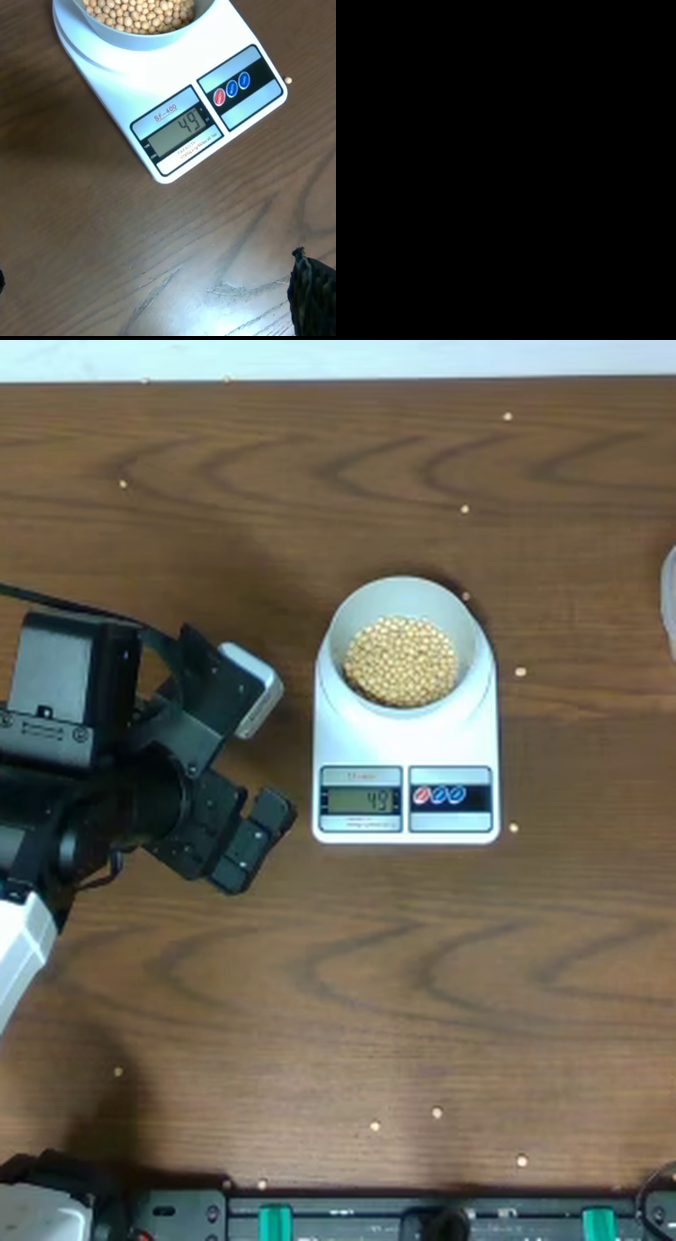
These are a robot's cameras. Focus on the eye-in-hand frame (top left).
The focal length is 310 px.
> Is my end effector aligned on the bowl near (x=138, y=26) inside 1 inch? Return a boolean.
False
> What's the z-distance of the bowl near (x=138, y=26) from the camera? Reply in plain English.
From where the picture was taken, the bowl near (x=138, y=26) is about 9.4 inches away.
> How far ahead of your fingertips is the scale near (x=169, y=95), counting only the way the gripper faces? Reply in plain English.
The approach-axis offset between the TCP and the scale near (x=169, y=95) is 7.8 inches.
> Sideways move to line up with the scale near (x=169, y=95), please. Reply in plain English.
To line the gripper up with the scale near (x=169, y=95), it needs to move 0.7 inches right.
